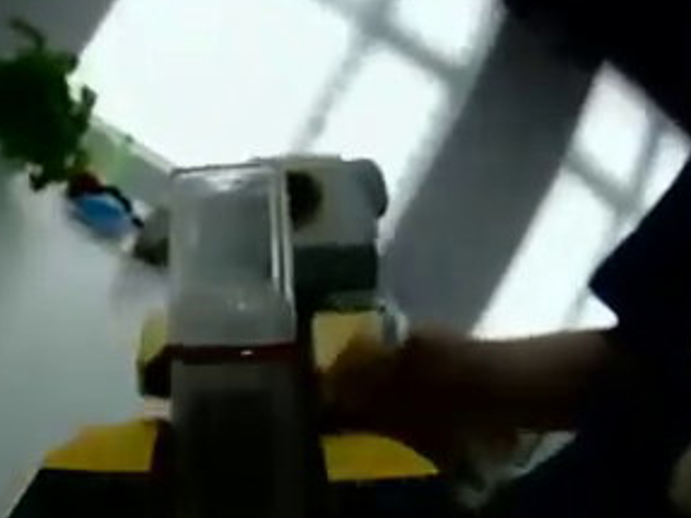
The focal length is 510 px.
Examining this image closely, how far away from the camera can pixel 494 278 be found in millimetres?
2658

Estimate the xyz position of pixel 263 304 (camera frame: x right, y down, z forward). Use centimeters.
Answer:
(-1.7, 1.0, 10.7)

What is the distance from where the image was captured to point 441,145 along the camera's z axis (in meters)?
2.521

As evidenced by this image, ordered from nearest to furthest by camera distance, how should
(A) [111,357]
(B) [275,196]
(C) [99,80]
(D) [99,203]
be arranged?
(B) [275,196]
(A) [111,357]
(D) [99,203]
(C) [99,80]

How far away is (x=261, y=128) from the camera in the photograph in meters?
2.379

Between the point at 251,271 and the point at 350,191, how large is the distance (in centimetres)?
14.0

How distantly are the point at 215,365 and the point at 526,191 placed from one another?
8.988 feet

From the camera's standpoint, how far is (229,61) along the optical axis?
2307mm

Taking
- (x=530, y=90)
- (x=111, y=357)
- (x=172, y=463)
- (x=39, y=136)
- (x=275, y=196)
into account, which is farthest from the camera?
(x=530, y=90)

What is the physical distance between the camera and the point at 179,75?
2275 mm

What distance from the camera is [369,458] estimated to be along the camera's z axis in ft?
0.319

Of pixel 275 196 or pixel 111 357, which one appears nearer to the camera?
pixel 275 196

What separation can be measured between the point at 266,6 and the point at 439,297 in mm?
1708

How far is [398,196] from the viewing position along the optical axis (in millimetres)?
2516

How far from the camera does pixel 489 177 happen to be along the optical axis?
258.1 centimetres

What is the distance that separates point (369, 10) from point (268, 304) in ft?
8.527

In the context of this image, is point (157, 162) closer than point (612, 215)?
Yes

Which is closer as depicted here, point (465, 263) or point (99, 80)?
point (99, 80)

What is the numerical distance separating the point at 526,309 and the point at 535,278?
175mm

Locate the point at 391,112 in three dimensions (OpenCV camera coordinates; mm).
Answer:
(241, -714, 2462)

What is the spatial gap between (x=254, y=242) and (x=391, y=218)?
243.3cm

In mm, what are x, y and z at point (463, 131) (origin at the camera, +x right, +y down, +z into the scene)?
(621, -630, 2529)

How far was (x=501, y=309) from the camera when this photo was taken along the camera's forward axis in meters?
2.690
